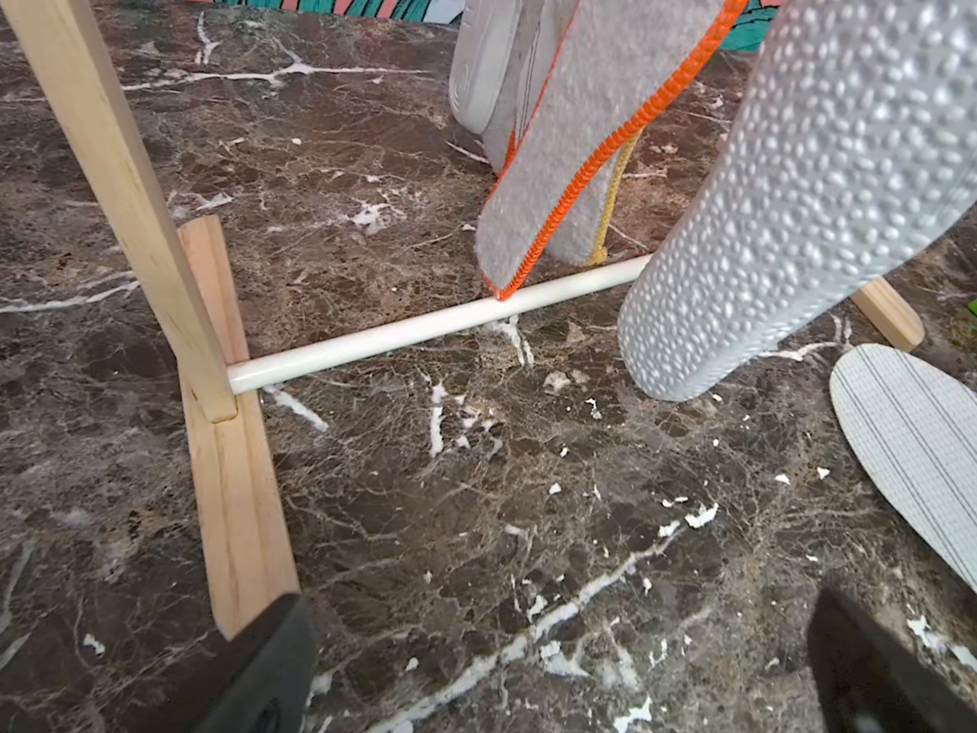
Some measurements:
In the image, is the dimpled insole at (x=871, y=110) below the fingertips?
No.
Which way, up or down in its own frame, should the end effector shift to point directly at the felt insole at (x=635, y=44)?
For pointing at the felt insole at (x=635, y=44), the required vertical shift in the gripper's own frame is up.
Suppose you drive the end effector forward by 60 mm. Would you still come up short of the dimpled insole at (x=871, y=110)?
Yes
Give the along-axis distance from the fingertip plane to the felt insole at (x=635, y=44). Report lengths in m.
0.164 m ahead.
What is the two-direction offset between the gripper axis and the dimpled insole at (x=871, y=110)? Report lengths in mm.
Move the gripper 91 mm to the right and 64 mm up.
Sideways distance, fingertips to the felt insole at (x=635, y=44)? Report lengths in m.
0.030 m to the right.
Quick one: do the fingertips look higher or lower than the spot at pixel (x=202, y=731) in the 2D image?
In the 2D image, the fingertips appear higher than the spot at pixel (x=202, y=731).
